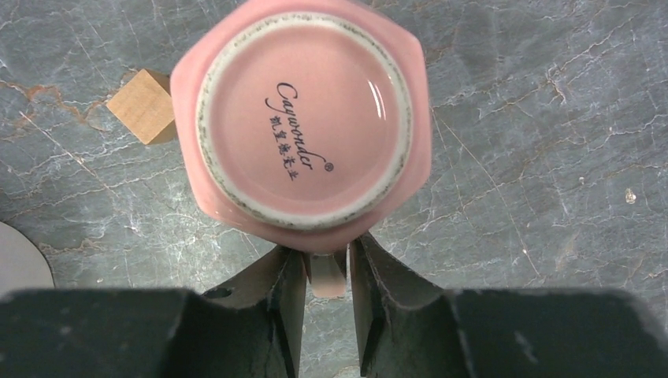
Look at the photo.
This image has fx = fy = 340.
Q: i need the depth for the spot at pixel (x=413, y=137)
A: approximately 3.5 in
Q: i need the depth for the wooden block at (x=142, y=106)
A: approximately 6.0 in
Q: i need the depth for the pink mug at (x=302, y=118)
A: approximately 3.3 in
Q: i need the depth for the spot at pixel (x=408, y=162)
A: approximately 3.5 in
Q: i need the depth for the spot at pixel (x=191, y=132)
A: approximately 3.3 in
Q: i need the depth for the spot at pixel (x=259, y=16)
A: approximately 3.2 in
